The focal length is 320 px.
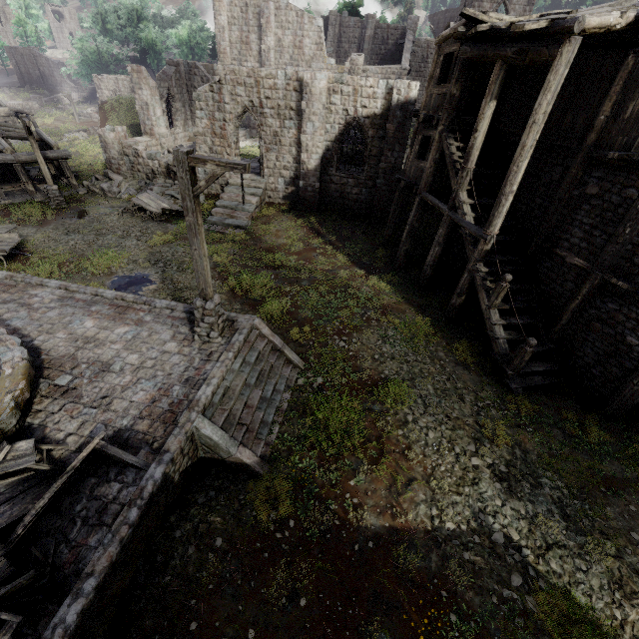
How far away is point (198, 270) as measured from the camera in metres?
7.93

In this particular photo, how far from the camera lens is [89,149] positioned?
91.7 ft

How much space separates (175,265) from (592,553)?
55.6 ft

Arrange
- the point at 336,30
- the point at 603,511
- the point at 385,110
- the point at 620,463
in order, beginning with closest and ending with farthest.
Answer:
the point at 603,511
the point at 620,463
the point at 385,110
the point at 336,30

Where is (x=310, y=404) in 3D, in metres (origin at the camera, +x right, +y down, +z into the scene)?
(-0.28, 2.52, 9.42)

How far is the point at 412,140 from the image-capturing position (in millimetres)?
15133

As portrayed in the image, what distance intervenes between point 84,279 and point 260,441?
11.4 meters

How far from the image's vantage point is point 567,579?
6438 mm

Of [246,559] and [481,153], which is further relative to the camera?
[481,153]

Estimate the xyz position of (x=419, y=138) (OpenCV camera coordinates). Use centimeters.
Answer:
(460, -830, 1463)

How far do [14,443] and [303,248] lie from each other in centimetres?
1521

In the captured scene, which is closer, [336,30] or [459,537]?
[459,537]

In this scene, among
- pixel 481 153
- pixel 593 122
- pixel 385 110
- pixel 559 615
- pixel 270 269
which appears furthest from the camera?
pixel 385 110

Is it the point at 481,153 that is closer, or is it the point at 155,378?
the point at 155,378

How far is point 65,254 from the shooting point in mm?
15227

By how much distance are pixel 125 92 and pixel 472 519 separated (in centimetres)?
5833

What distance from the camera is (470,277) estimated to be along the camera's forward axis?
11.9 metres

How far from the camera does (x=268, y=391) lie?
357 inches

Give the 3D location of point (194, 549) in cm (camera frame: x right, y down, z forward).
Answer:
(-251, 461, 639)

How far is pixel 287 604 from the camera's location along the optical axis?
581 cm

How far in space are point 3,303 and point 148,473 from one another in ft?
26.7

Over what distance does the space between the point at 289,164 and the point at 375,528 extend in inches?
803

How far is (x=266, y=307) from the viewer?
13133mm
